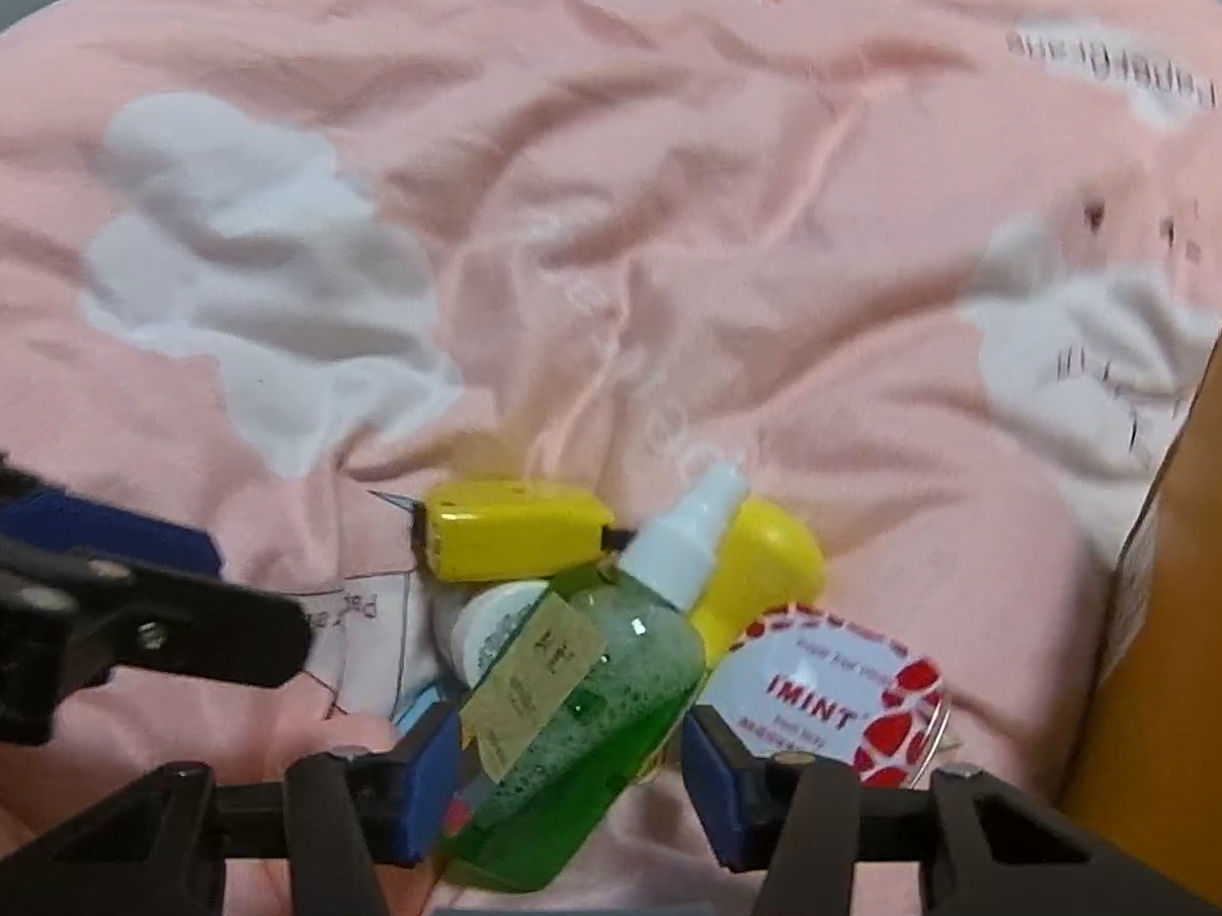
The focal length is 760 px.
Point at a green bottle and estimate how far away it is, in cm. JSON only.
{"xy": [599, 670], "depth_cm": 16.9}
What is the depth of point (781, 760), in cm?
10.1
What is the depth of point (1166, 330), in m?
0.24
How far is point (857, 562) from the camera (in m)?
0.21
